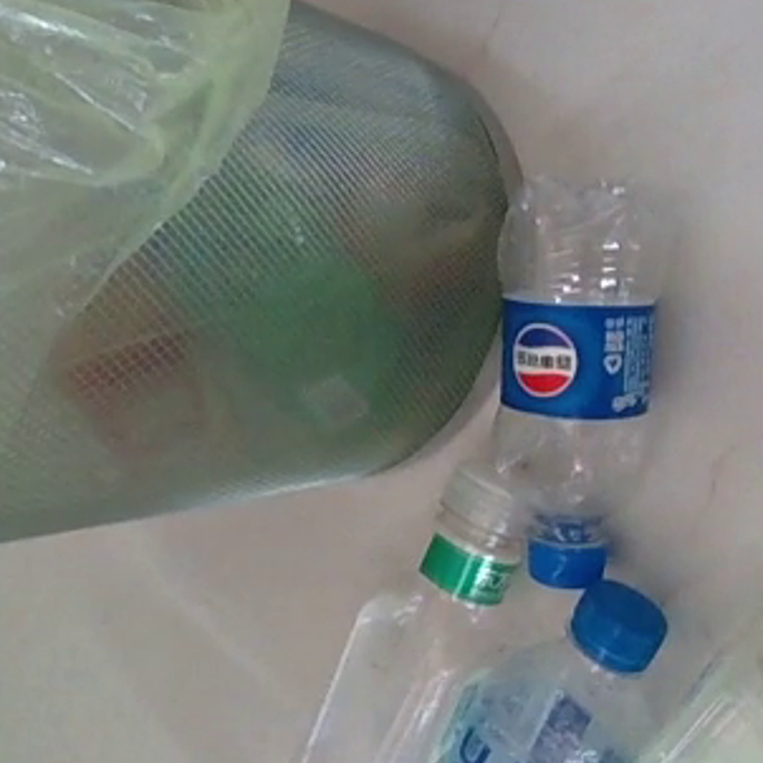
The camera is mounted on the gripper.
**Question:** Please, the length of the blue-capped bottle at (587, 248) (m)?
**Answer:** 0.14

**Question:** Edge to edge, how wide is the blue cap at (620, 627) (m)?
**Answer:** 0.03

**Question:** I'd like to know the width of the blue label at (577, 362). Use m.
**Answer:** 0.05

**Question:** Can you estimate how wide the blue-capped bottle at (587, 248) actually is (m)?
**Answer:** 0.05

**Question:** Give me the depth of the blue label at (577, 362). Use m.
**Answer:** 0.35

